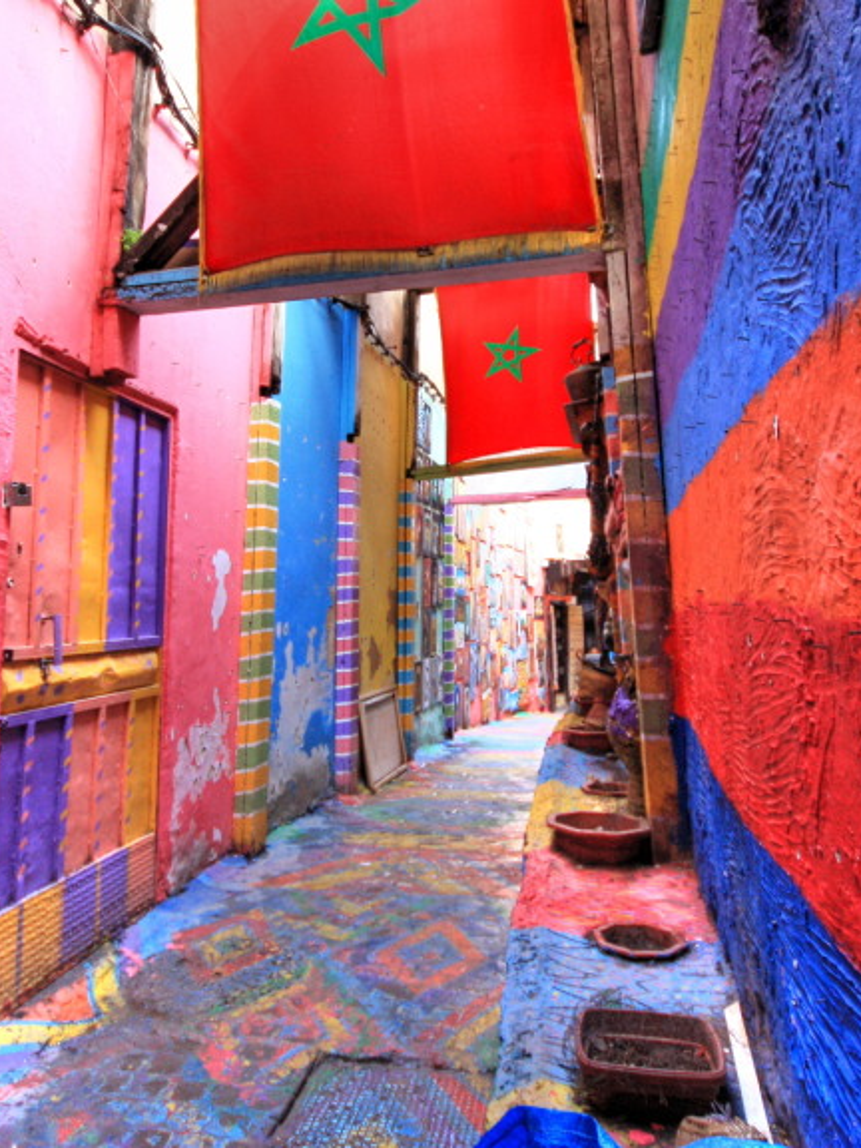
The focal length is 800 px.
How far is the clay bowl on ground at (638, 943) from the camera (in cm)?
201.6
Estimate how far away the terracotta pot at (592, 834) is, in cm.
274.4
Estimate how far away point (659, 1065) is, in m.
1.453
